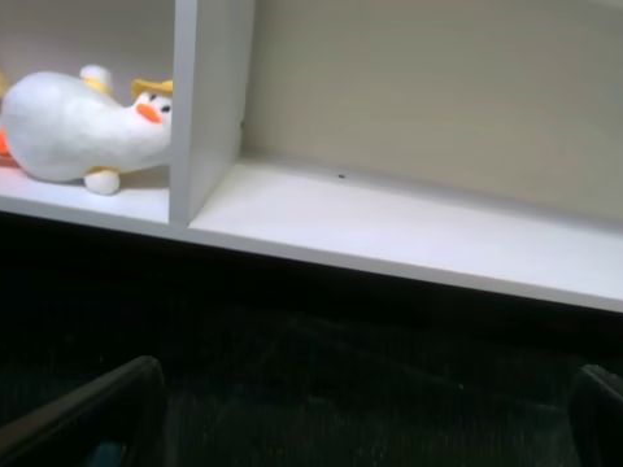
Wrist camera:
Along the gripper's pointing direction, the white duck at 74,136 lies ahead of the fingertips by 0.203 meters.
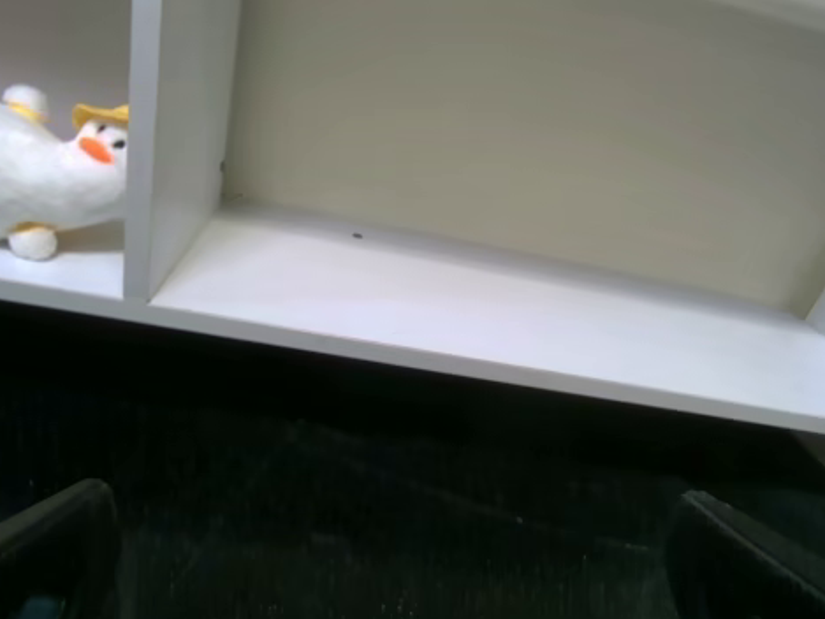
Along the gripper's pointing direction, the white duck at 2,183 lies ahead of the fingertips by 0.204 meters.
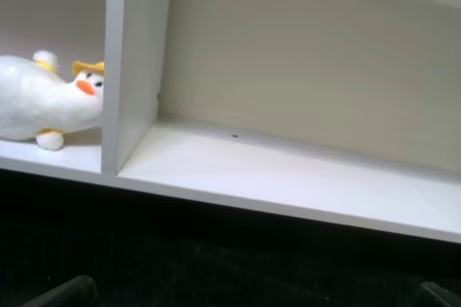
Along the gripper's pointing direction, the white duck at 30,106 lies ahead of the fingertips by 0.203 meters.
